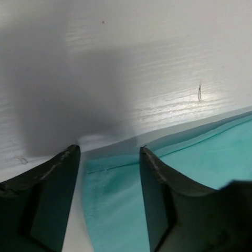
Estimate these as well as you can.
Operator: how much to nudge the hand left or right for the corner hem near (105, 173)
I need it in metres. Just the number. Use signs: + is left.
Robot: 0.002
